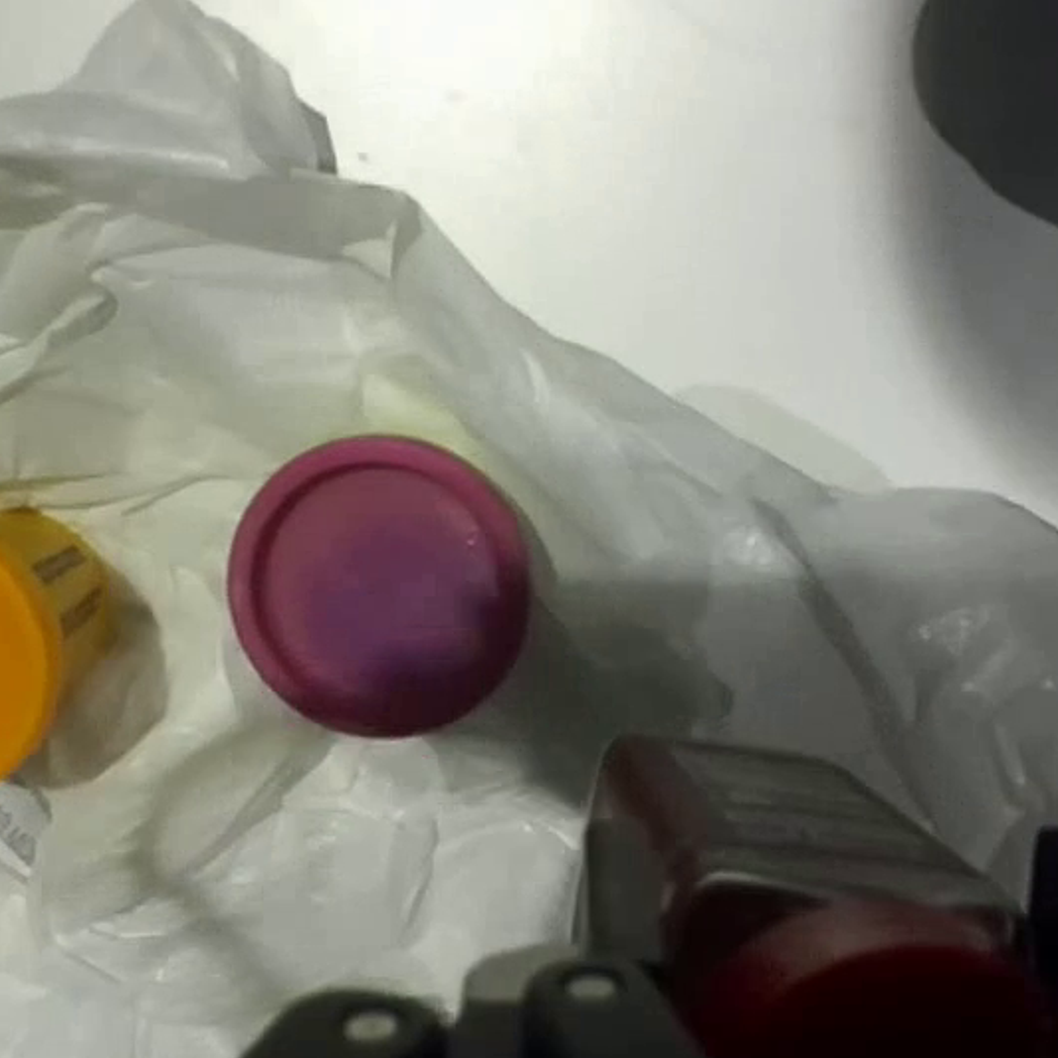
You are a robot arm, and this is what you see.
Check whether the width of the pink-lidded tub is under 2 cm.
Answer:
no
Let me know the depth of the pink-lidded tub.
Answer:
24.5 cm
